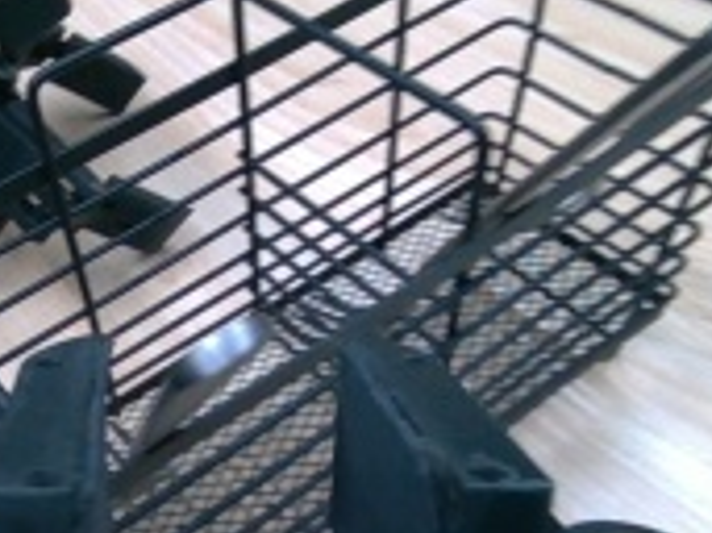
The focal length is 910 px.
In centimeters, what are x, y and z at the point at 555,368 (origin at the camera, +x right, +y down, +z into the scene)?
(5.8, 3.1, 29.1)

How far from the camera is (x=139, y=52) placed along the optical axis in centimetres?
44.7

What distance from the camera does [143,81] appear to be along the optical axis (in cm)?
40.9

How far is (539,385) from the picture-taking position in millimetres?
284

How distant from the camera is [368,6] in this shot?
0.245m

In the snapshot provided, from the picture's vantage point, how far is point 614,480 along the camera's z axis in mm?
297

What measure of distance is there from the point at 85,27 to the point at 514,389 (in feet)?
0.986

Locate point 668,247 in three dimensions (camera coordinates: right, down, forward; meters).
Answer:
(0.087, -0.004, 0.289)

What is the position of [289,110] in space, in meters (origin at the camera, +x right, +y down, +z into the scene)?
(-0.032, -0.070, 0.418)

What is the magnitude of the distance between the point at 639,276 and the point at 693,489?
0.217 feet

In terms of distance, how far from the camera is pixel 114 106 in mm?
410

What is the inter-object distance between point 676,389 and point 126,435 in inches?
7.08

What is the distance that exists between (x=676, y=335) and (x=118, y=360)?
0.191 metres

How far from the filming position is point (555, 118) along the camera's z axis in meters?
0.414

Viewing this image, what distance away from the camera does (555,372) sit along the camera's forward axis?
0.943 ft

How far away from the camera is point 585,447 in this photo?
11.98 inches

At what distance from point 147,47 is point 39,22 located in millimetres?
147
